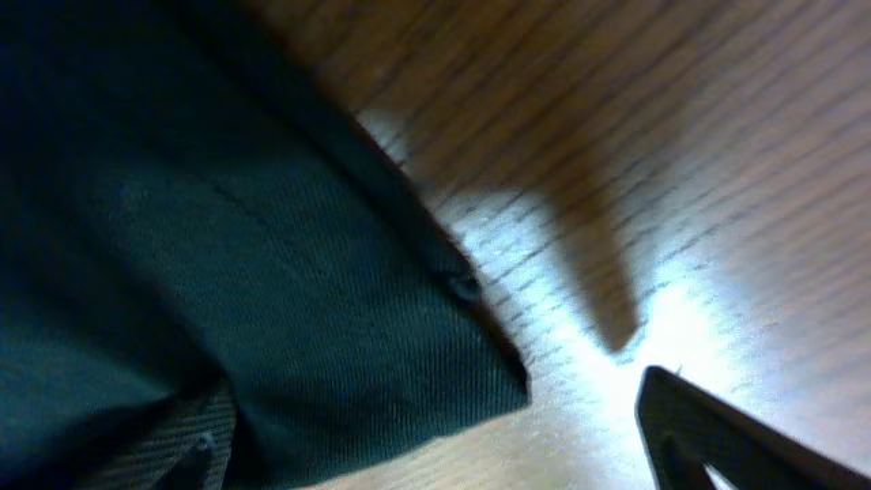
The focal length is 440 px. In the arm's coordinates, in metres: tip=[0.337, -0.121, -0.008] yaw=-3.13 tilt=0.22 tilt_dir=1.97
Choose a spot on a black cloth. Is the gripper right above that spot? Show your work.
Black cloth: at (225, 249)
Spot straight below the gripper: (430, 405)
Error right in the picture ≈ -0.034 m
Error up in the picture ≈ 0.041 m
Picture right, in the arm's axes = (cos(yaw), sin(yaw)) = (cos(-3.13), sin(-3.13)) = (-1.000, -0.012)
Picture up, in the arm's axes = (-sin(yaw), cos(yaw)) = (0.012, -1.000)
Move = error right * picture right + error up * picture up = -0.034 * (-1.000, -0.012) + 0.041 * (0.012, -1.000) = (0.034, -0.041) m
Target = tip + move = (0.337, -0.121) + (0.034, -0.041) = (0.371, -0.162) m
Distance to move = sqrt(0.034^2 + (-0.041)^2) = 0.053 m
Lined up (within 0.02 m)? 0.053 >= 0.02, so no
